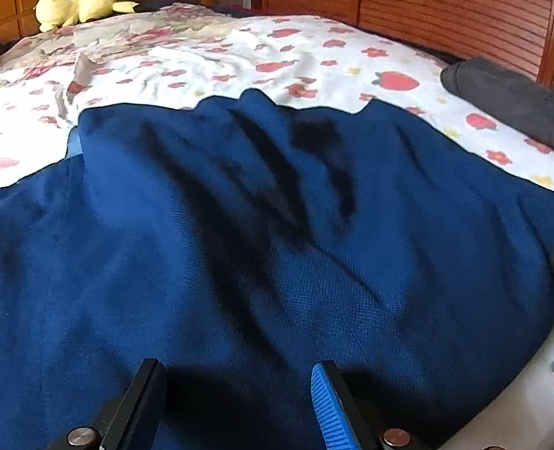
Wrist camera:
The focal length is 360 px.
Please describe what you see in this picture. A large, rumpled navy blue cloth is spread over a white sheet with reddish patterns, with a yellow object and a dark grey item near the back, reddish-brown wood behind, and my gripper fingers at the bottom edge.
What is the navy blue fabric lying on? It is lying on a white sheet with a red and pink pattern.
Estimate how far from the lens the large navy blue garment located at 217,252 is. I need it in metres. Depth: 0.145 meters.
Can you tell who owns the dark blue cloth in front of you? No, I can't tell from the photo.
